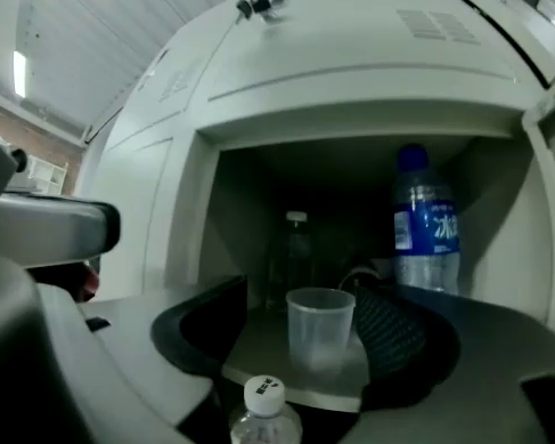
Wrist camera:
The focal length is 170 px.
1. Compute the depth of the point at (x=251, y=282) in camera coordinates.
10.5 inches
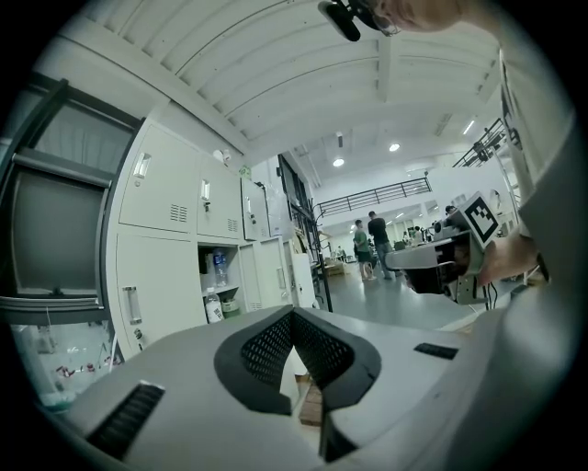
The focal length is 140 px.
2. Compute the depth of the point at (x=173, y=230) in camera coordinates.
15.9 inches
